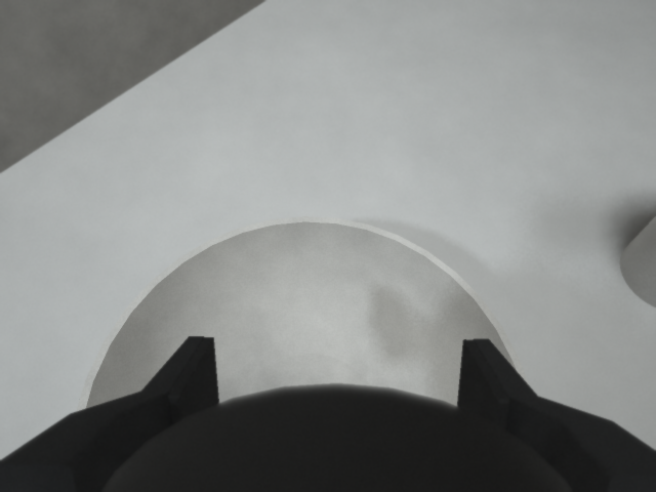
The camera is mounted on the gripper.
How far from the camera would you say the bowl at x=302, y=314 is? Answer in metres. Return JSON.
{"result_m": 0.221}
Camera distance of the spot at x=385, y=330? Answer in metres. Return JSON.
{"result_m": 0.216}
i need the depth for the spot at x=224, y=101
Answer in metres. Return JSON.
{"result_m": 0.305}
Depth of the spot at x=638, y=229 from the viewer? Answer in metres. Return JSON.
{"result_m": 0.271}
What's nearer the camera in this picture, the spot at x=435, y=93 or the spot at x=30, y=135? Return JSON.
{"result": "spot at x=435, y=93"}
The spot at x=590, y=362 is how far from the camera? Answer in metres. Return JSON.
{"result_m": 0.228}
